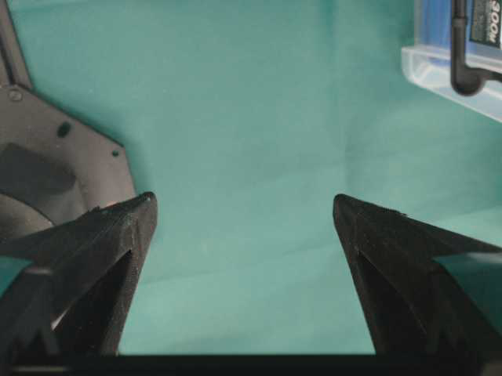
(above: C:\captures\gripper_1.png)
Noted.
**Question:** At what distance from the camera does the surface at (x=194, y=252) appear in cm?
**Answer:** around 44.7 cm

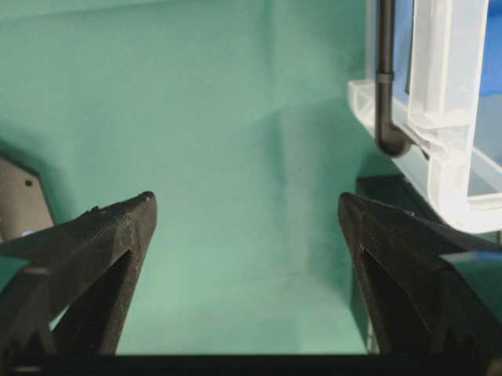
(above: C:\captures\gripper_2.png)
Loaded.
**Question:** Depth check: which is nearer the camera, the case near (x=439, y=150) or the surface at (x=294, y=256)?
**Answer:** the case near (x=439, y=150)

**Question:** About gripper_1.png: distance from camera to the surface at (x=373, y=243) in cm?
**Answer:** around 12.7 cm

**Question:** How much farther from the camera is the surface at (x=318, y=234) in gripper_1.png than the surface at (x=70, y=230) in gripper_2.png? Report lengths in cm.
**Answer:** 34.3 cm

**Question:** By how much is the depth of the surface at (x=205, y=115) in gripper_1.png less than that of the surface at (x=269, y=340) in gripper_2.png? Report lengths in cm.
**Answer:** 8.5 cm

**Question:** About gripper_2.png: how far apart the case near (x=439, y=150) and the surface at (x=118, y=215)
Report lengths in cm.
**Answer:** around 15.8 cm

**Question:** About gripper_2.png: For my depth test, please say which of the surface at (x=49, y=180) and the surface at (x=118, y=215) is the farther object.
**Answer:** the surface at (x=49, y=180)

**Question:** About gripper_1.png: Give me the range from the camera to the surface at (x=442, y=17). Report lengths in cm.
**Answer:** around 37.1 cm

